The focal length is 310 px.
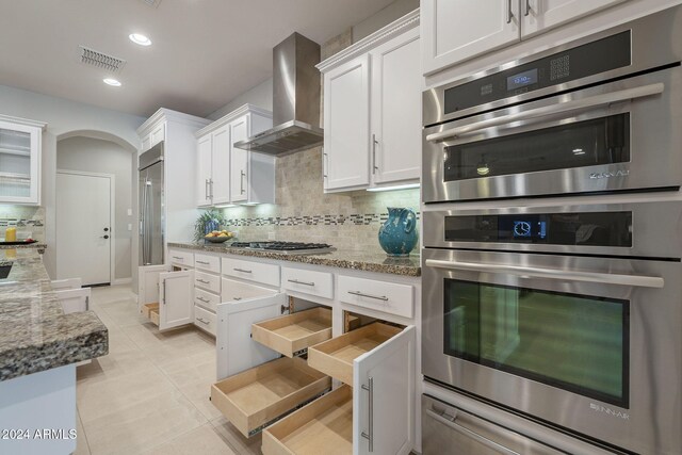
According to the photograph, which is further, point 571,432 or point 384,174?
point 384,174

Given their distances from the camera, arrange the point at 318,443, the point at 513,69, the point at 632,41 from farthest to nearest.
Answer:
the point at 318,443 → the point at 513,69 → the point at 632,41

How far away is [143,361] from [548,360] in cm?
286

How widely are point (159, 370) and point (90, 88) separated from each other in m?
3.51

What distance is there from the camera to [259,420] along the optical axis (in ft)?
4.78

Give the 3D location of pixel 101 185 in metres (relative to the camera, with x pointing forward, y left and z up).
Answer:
(5.85, 4.50, 0.78)

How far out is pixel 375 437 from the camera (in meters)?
1.14

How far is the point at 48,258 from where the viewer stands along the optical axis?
4.03 m

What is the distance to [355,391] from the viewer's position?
105cm

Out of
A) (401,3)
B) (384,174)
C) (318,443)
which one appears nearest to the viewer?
(318,443)

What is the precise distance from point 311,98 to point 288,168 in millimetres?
758

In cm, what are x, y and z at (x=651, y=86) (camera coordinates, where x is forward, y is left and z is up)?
(87, -87, 39)

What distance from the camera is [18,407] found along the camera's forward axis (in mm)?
453

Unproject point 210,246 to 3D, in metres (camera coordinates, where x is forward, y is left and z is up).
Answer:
(2.96, 1.24, -0.18)

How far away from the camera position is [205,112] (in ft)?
14.8

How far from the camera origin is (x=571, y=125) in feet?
3.37

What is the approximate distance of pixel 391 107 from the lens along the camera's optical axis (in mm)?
1866

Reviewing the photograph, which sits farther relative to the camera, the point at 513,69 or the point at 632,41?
the point at 513,69

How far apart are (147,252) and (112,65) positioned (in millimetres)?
2291

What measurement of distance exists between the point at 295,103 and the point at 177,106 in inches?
101

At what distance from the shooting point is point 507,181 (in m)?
1.14

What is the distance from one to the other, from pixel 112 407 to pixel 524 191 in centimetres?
255
